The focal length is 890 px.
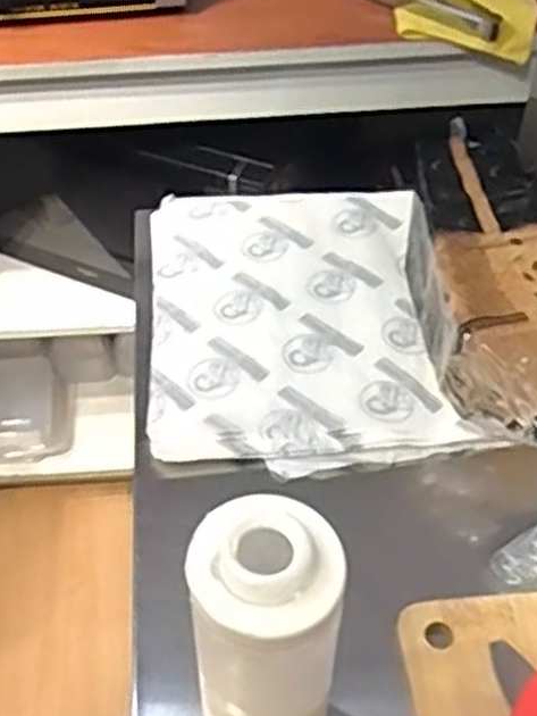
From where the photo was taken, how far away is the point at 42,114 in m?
1.025

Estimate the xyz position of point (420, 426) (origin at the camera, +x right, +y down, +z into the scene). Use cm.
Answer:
(11.6, 5.3, 69.8)

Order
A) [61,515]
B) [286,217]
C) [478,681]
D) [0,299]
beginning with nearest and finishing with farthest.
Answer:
[478,681] → [286,217] → [0,299] → [61,515]

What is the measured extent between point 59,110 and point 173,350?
16.77 inches

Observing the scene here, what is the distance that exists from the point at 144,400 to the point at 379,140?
2.604 feet

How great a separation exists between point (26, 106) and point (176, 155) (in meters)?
0.224

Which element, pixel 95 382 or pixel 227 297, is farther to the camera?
pixel 95 382

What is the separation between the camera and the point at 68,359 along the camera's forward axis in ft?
5.344

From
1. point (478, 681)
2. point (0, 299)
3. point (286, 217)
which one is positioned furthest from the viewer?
point (0, 299)

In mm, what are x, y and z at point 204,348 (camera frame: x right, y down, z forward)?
(-55, -8, 756)

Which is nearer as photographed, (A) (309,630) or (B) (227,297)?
(A) (309,630)

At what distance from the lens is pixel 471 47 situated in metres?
0.975

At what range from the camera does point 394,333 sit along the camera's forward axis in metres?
0.762

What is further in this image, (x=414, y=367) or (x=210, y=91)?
(x=210, y=91)

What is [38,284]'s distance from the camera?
1346mm

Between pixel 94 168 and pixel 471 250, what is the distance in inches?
25.63

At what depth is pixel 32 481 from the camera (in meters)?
1.620

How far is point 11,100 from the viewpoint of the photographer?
0.995m

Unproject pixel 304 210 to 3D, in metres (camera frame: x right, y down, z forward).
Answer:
(0.035, -0.145, 0.878)

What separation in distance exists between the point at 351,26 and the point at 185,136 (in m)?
0.254

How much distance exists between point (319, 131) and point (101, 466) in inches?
28.29

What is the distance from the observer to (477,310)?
2.101ft

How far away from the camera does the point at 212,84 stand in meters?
1.027
